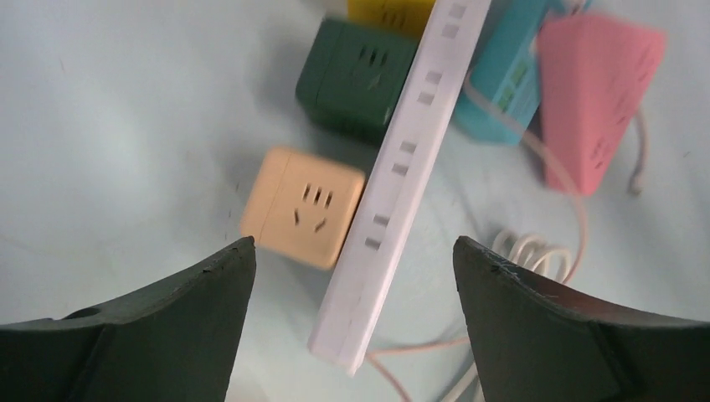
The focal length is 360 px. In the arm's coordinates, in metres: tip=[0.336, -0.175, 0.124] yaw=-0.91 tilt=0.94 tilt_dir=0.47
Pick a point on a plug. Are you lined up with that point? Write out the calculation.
Plug: at (304, 197)
Spot straight below the gripper: (335, 241)
Offset right in the image ~ -0.015 m
Offset up in the image ~ 0.023 m
Image right, in the arm's axes = (cos(yaw), sin(yaw)) = (cos(-0.91), sin(-0.91)) = (0.614, -0.790)
Image up, in the arm's axes = (-sin(yaw), cos(yaw)) = (0.790, 0.614)
Move = offset right * image right + offset up * image up = -0.015 * (0.614, -0.790) + 0.023 * (0.790, 0.614) = (0.009, 0.026) m
Goal = tip + move = (0.336, -0.175) + (0.009, 0.026) = (0.345, -0.149) m
Distance to move = sqrt(0.009**2 + 0.026**2) = 0.028 m
Lined up (within 0.02 m)? 0.028 >= 0.02, so no
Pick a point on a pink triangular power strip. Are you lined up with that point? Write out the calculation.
Pink triangular power strip: at (599, 52)
Spot straight below the gripper: (335, 241)
Offset right in the image ~ 0.187 m
Offset up in the image ~ 0.125 m
Image right, in the arm's axes = (cos(yaw), sin(yaw)) = (cos(-0.91), sin(-0.91)) = (0.614, -0.790)
Image up, in the arm's axes = (-sin(yaw), cos(yaw)) = (0.790, 0.614)
Move = offset right * image right + offset up * image up = 0.187 * (0.614, -0.790) + 0.125 * (0.790, 0.614) = (0.214, -0.071) m
Goal = tip + move = (0.336, -0.175) + (0.214, -0.071) = (0.550, -0.246) m
Distance to move = sqrt(0.214**2 + (-0.071)**2) = 0.225 m
Lined up (within 0.02 m)? 0.225 >= 0.02, so no
